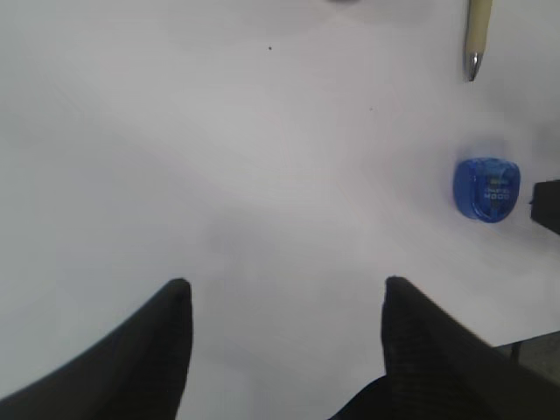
Depth-wise, the spot at pixel column 107, row 191 or the spot at pixel column 346, row 406: which comes first? Answer: The spot at pixel column 107, row 191.
Is the distance from the camera to the spot at pixel column 278, row 365 smaller than the distance from the camera to the spot at pixel column 426, row 395? Answer: No.
Distance, the spot at pixel column 530, row 290 to the spot at pixel column 278, row 365? A rough figure will do. Answer: 184 millimetres.
What's the camera's distance to the spot at pixel column 301, row 104? A rough figure will do. Answer: 253 millimetres.
The spot at pixel column 180, row 169 and the spot at pixel column 530, row 290: which one is nearer to the camera? Answer: The spot at pixel column 180, row 169.
